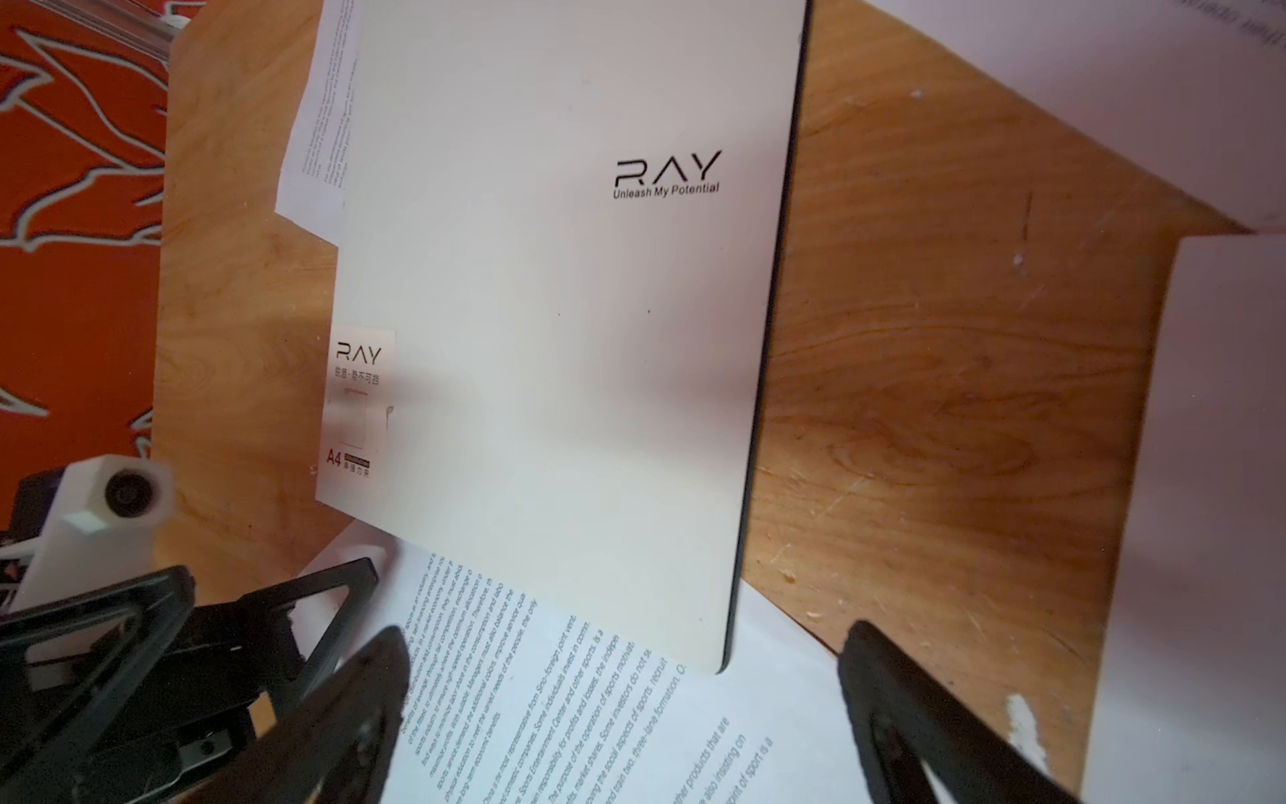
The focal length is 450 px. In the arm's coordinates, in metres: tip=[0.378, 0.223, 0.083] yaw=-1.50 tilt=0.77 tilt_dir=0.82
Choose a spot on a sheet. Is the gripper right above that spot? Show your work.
Sheet: at (546, 710)
Going straight down, the gripper lands at: (734, 564)
Error right in the image ≈ -0.083 m
Error up in the image ≈ -0.068 m
Image right, in the arm's axes = (cos(yaw), sin(yaw)) = (cos(-1.50), sin(-1.50)) = (0.071, -0.997)
Image up, in the arm's axes = (-sin(yaw), cos(yaw)) = (0.997, 0.071)
Move = error right × image right + error up × image up = -0.083 × (0.071, -0.997) + (-0.068) × (0.997, 0.071) = (-0.074, 0.078) m
Goal = tip + move = (0.378, 0.223) + (-0.074, 0.078) = (0.304, 0.301) m
Distance to move = √((-0.074)² + 0.078²) = 0.108 m
Lined up (within 0.02 m)? 0.108 ≥ 0.02, so no
